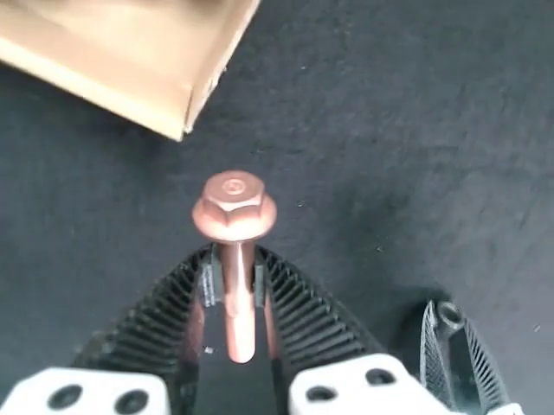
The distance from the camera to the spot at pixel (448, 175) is 17 cm.
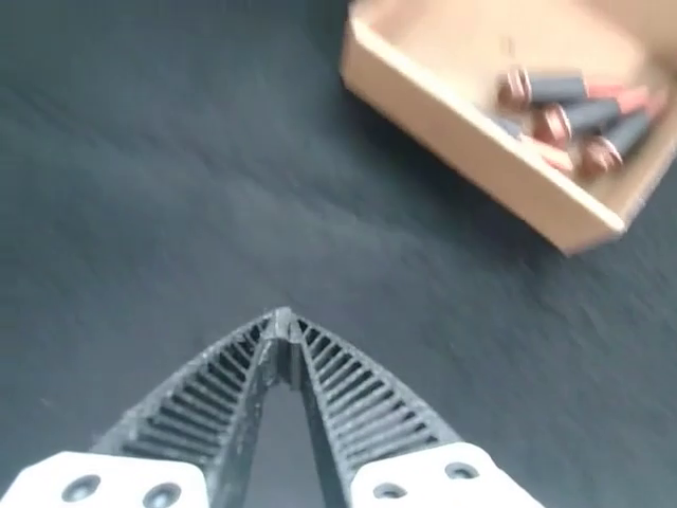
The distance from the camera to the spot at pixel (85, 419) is 20 cm.
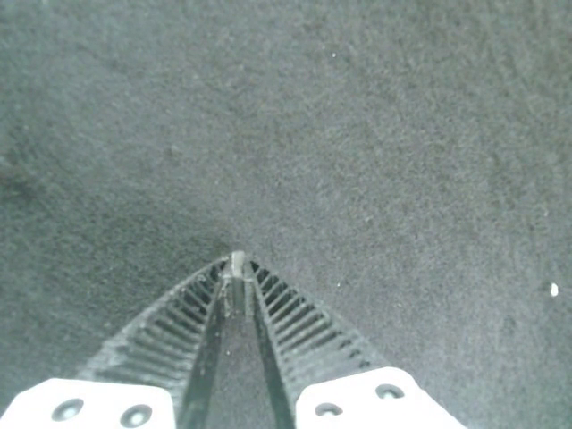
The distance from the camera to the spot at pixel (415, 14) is 13 cm.
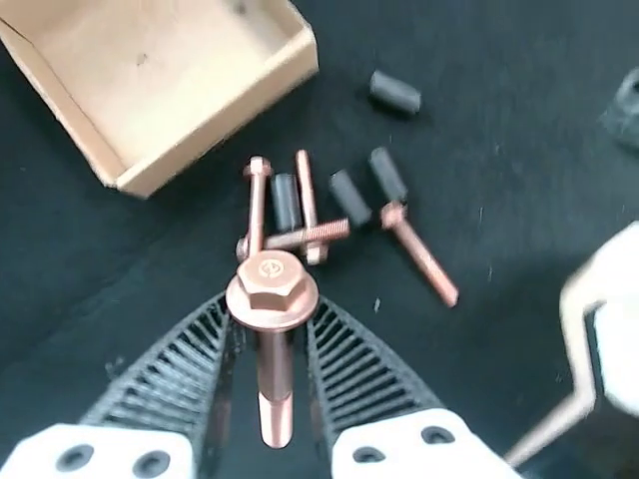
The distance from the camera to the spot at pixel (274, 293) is 11 cm.
